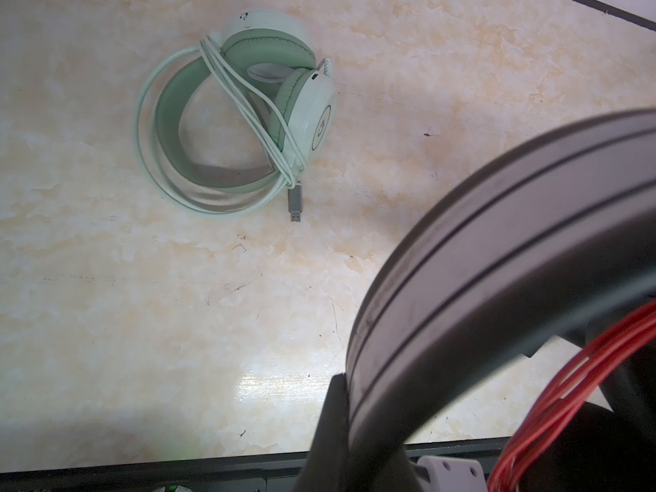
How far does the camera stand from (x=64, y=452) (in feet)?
1.06

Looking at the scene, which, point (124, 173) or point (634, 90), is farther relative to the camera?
point (634, 90)

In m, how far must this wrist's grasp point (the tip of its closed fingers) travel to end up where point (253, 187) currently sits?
0.26

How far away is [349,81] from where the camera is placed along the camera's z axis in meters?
0.38

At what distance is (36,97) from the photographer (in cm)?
32.7

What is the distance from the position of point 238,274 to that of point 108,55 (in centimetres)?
28.1

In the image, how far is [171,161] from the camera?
300mm

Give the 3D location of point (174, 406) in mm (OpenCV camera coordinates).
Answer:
(-173, 170, 339)

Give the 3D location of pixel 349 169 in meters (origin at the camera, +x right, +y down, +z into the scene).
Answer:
(0.031, -0.100, 0.376)

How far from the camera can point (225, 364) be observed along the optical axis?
347mm

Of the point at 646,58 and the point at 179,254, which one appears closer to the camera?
the point at 179,254

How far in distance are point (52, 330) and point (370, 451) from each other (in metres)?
0.40

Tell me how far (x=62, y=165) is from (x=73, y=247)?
8.5 centimetres

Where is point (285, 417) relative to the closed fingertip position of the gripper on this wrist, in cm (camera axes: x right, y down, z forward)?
(-5.9, 15.1, 26.0)

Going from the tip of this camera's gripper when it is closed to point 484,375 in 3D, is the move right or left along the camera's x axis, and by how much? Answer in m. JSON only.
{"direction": "right", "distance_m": 0.019}

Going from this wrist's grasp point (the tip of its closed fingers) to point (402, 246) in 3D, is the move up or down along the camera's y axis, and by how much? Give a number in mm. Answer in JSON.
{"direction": "up", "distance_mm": 47}

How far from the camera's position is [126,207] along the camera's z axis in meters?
0.34

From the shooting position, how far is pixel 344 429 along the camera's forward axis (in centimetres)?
7.0

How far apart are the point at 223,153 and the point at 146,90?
0.10 m

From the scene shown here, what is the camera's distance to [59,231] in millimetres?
327

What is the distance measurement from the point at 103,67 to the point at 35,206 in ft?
0.54

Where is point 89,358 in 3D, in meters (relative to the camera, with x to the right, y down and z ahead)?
(-0.256, 0.112, 0.329)

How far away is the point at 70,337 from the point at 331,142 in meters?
0.36

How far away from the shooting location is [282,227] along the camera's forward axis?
0.36 meters

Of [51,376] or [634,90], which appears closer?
[51,376]
